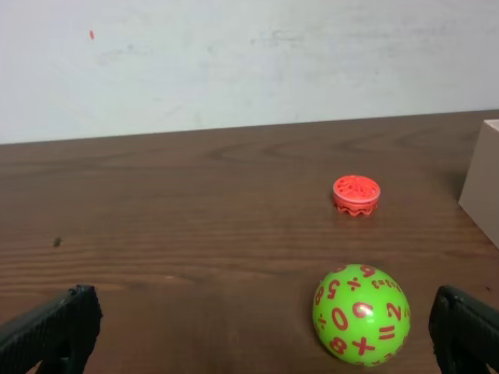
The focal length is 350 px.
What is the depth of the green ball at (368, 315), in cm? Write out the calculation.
True size ~ 6.1 cm
Opposite edges: (312, 307), (409, 322)
Size in the image = sqrt((409 - 312)**2 + (322 - 307)**2) = 98 px
Distance = focal length * true size / size in the image = 350 * 6.1 / 98 = 21.8 cm
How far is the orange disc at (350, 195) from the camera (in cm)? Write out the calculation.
True size ~ 4.9 cm
Opposite edges: (333, 195), (378, 195)
Size in the image = 378 - 333 = 45 px
Distance = focal length * true size / size in the image = 350 * 4.9 / 45 = 38.1 cm
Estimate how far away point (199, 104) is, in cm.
58.1
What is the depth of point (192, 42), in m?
0.530
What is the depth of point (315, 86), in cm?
57.7
